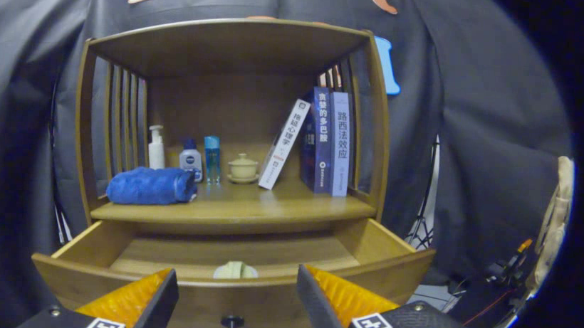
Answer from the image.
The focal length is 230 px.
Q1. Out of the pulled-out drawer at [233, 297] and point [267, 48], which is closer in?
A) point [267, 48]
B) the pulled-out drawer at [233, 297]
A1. B) the pulled-out drawer at [233, 297]

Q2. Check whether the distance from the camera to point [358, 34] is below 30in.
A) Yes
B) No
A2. A) Yes

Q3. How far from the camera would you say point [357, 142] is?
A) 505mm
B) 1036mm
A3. A) 505mm

